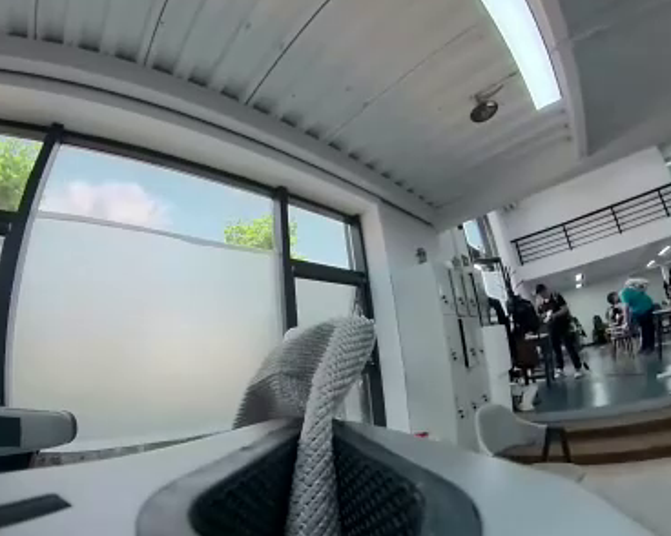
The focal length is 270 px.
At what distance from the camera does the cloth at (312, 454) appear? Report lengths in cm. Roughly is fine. 8 cm
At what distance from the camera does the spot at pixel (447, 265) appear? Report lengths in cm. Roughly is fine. 237 cm
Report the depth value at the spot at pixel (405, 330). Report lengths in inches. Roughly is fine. 88 in
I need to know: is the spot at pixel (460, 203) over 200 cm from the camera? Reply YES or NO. YES
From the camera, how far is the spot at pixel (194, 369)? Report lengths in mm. 1441 mm
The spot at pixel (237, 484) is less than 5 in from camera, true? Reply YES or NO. YES
